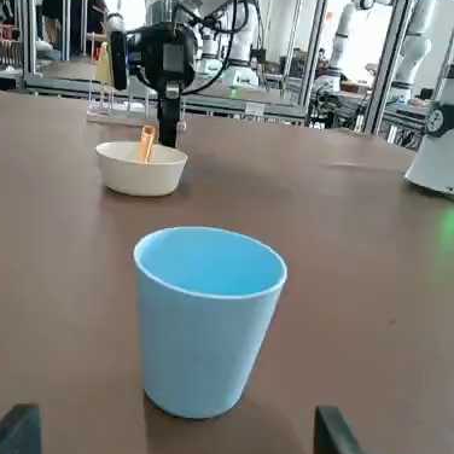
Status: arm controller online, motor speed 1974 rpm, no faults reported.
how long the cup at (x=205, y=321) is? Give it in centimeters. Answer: 10.2
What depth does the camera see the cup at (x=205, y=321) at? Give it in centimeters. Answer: 20.7
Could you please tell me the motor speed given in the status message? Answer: 1974 rpm
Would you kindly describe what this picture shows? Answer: The picture shows a brown tabletop with a light blue cup in front, a pale bowl holding an orange item behind it, and robot arms and metal frames in the background.
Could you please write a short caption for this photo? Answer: A light blue cup stands on a brown table in a robotics workspace.
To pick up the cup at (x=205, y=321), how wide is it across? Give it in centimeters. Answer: 6.5
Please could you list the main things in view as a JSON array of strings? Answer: ["light blue cup", "pale bowl", "orange object in the bowl", "brown table", "black robot gripper", "white robot arms", "metal frames", "dark gripper tips at the bottom edge"]
